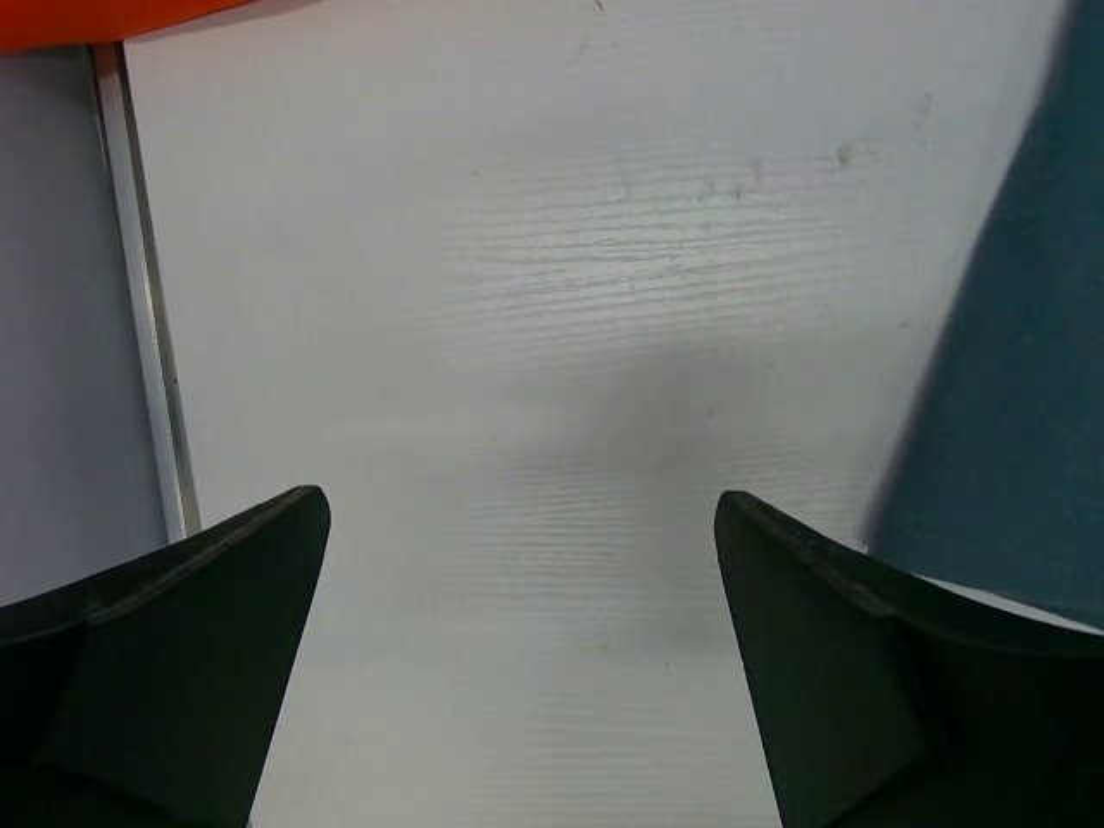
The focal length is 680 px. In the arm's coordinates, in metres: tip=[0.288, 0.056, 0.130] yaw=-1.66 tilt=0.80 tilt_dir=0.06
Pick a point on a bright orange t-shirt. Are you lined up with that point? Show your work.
Bright orange t-shirt: at (31, 30)
Going straight down, the gripper lands at: (578, 441)
Gap right in the picture ≈ -0.214 m
Gap up in the picture ≈ 0.162 m
Picture right, in the arm's axes = (cos(yaw), sin(yaw)) = (cos(-1.66), sin(-1.66)) = (-0.089, -0.996)
Picture up, in the arm's axes = (-sin(yaw), cos(yaw)) = (0.996, -0.089)
Move = gap right * picture right + gap up * picture up = -0.214 * (-0.089, -0.996) + 0.162 * (0.996, -0.089) = (0.180, 0.199) m
Target = tip + move = (0.288, 0.056) + (0.180, 0.199) = (0.468, 0.255) m
Length of the move = sqrt(0.180^2 + 0.199^2) = 0.268 m
Lined up (within 0.02 m)? 0.268 >= 0.02, so no
